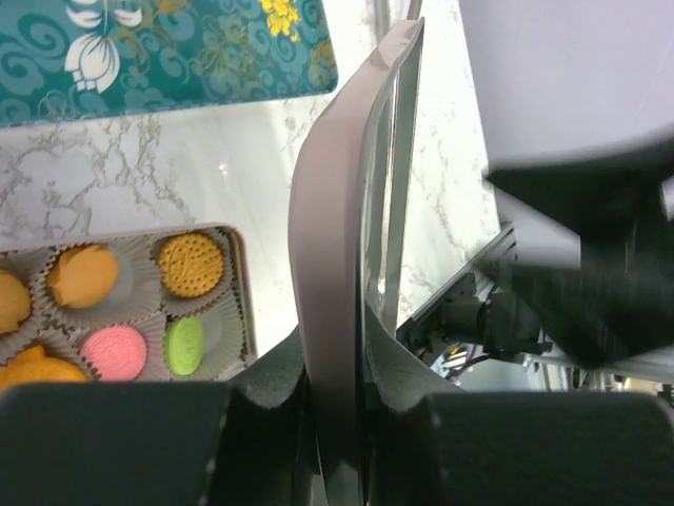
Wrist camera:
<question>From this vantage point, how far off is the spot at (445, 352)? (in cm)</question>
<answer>62.6</answer>
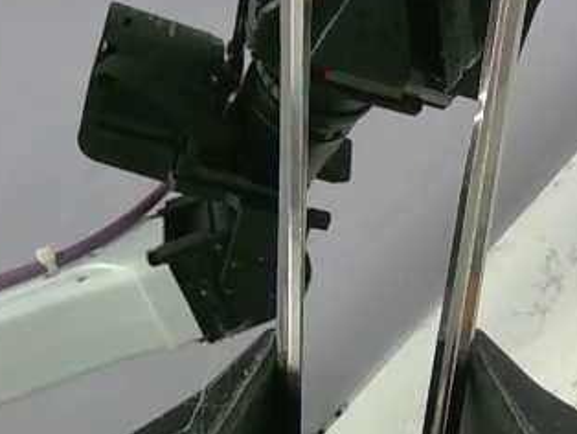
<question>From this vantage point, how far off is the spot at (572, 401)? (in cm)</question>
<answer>55.7</answer>
